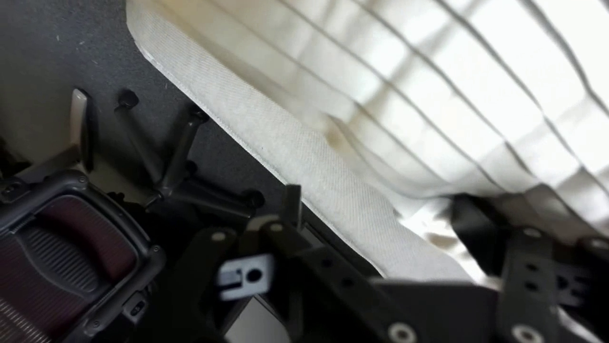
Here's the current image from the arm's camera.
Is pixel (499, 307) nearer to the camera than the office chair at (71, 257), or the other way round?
Pixel (499, 307)
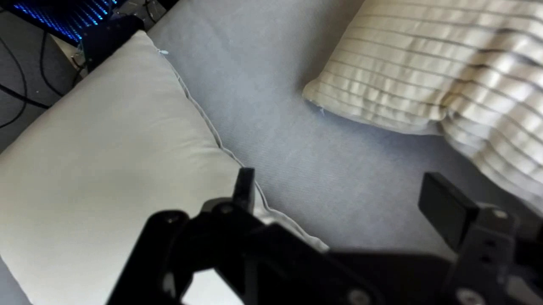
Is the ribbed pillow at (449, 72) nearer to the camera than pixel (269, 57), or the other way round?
The ribbed pillow at (449, 72)
